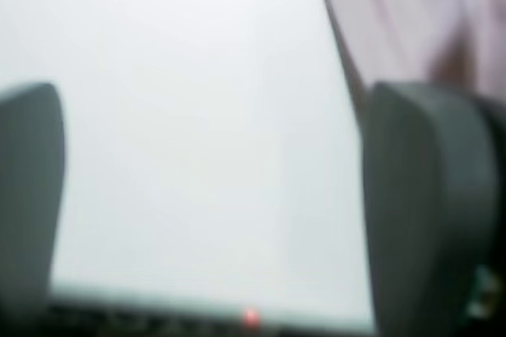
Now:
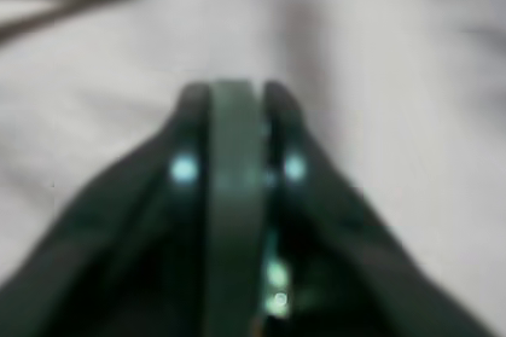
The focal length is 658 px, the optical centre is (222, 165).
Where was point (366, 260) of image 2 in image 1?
on the gripper
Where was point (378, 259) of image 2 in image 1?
on the gripper
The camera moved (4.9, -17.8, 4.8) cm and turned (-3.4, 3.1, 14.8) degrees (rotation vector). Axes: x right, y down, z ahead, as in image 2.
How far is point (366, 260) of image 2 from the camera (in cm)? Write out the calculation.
Same point in image 1: it moves with the camera, so can't triangulate
Estimated depth ≈ 8.0 cm
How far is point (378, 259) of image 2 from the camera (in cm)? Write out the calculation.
Same point in image 1: it moves with the camera, so can't triangulate
Estimated depth ≈ 8.1 cm
